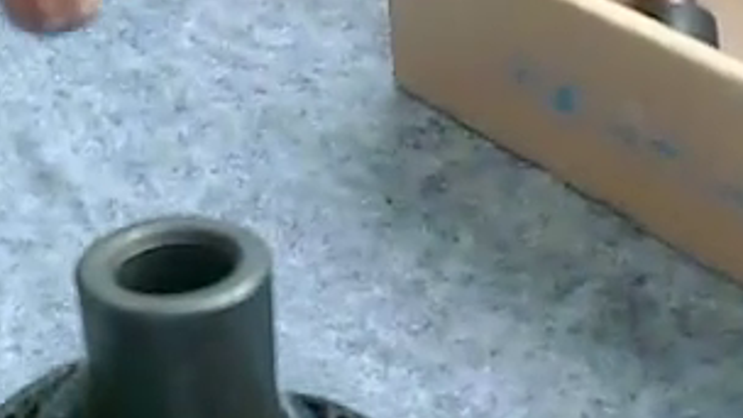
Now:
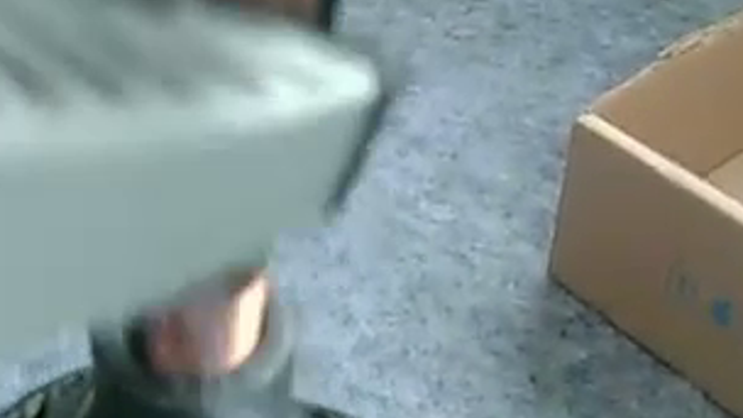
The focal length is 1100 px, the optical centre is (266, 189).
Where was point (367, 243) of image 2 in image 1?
[204, 84]
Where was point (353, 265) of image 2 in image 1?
[191, 111]
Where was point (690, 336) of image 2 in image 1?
[541, 127]
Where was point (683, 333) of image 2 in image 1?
[534, 126]
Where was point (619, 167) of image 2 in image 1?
out of view
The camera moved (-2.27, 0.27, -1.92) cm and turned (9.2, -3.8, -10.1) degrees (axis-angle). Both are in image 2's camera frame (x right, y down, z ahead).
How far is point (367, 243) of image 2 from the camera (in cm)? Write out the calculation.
Match in image 1: (204, 84)
Lens distortion: small
Corrected for the turn = (204, 84) rotated by (-9.2, 3.8, 10.1) degrees = (281, 257)
Parallax in x = 281 - 367 = -86 px
Pixels from centre = 281 - 266 = 15 px
Depth = (focal length * move right - pixels from centre * move ahead) / parallax = (1100 * (-2.27) - 15 * (-1.92)) / (-86) = (-2497 - (-28.8)) / (-86) = -2468.2 / (-86) = 28.7 cm
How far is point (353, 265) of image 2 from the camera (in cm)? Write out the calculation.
Match in image 1: (191, 111)
Lens distortion: small
Corrected for the turn = (191, 111) rotated by (-9.2, 3.8, 10.1) degrees = (263, 282)
Parallax in x = 263 - 353 = -90 px
Pixels from centre = 263 - 266 = -3 px
Depth = (focal length * move right - pixels from centre * move ahead) / parallax = (1100 * (-2.27) - (-3) * (-1.92)) / (-90) = (-2497 - 5.76) / (-90) = -2502.76 / (-90) = 27.8 cm
